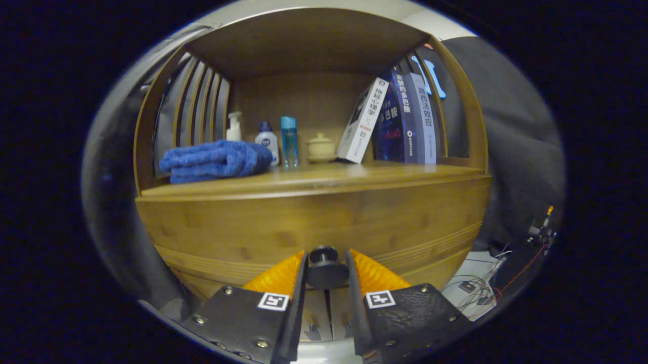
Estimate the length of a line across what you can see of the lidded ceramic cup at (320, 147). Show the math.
Actual span ≈ 6.6 cm
Opposite edges: (307, 148), (335, 146)
Apparent span = √((335 − 307)² + (148 − 146)²) = 28 px
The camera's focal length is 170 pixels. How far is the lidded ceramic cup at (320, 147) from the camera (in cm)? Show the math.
Distance = focal length × actual span ÷ apparent span = 170 × 6.6 ÷ 28 = 40.1 cm
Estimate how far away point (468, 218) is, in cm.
17.0
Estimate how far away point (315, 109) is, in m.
0.460
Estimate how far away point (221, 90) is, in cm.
35.3
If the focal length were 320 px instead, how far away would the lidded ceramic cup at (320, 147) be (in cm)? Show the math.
Distance = focal length × actual span ÷ apparent span = 320 × 6.6 ÷ 28 = 75.4 cm
